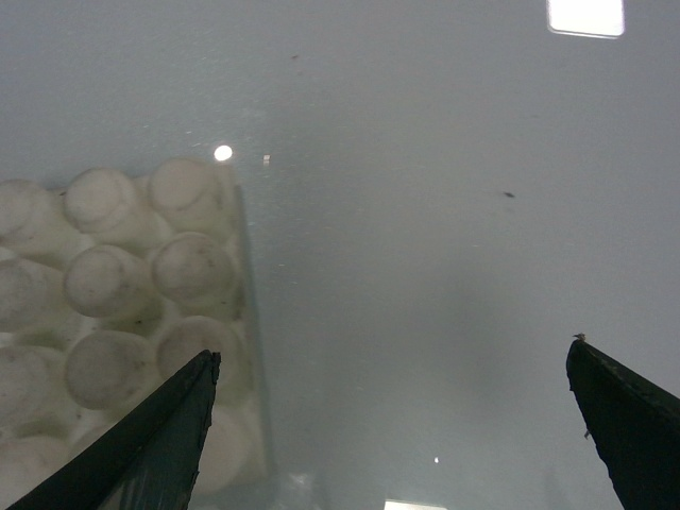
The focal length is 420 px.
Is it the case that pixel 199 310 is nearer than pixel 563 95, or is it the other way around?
pixel 199 310

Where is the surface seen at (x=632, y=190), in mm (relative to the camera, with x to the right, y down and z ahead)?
(143, -34, 206)

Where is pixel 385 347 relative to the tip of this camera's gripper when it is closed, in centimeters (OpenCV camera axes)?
(1.1, 1.6, 8.5)

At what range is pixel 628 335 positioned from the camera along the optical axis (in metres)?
0.19

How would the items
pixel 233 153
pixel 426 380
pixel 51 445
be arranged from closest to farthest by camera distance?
1. pixel 51 445
2. pixel 426 380
3. pixel 233 153

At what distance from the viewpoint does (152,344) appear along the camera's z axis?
161mm

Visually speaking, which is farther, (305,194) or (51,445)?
(305,194)

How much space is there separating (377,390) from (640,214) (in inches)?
6.01

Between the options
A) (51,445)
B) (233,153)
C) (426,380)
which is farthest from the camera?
(233,153)

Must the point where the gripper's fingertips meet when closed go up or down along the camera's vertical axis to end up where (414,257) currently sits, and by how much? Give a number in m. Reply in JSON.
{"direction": "up", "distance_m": 0.024}

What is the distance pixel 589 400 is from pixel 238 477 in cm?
13.0

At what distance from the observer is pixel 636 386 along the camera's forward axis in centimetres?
8.1

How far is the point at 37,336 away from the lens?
0.531ft

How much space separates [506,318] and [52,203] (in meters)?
0.20

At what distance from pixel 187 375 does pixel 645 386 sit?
91 mm

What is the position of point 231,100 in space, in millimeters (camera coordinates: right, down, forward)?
(-56, -81, 214)

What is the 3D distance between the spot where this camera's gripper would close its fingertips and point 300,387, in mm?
90

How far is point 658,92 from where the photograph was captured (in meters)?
0.22

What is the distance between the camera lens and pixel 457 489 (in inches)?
6.77

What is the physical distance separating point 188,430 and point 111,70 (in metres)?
0.21

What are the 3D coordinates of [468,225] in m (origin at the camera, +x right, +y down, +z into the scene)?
(0.060, -0.016, 0.200)

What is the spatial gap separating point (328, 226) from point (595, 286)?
12.6 cm

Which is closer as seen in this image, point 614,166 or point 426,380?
point 426,380

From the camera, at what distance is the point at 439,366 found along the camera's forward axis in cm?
18.4

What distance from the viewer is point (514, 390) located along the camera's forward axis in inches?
7.16

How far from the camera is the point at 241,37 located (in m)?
0.22

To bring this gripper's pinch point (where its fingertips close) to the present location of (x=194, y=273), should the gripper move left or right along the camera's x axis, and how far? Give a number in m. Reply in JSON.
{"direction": "left", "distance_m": 0.064}
